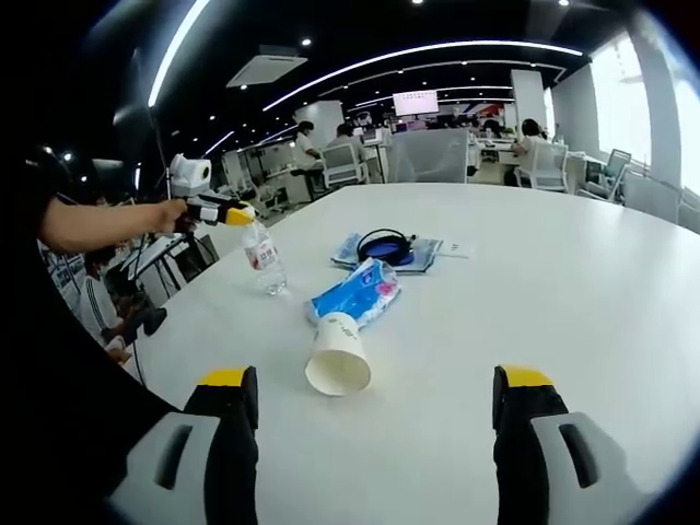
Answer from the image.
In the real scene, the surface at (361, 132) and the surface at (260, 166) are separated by 3.01 metres, point to point.
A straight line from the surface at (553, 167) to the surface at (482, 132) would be 3.40 metres long.
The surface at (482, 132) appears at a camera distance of 4.22 metres.
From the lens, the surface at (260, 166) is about 4.91 metres away.
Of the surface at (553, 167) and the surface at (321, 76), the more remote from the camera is the surface at (321, 76).
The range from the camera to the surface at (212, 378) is 0.08 metres.
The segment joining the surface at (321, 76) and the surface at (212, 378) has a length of 5.06 metres.
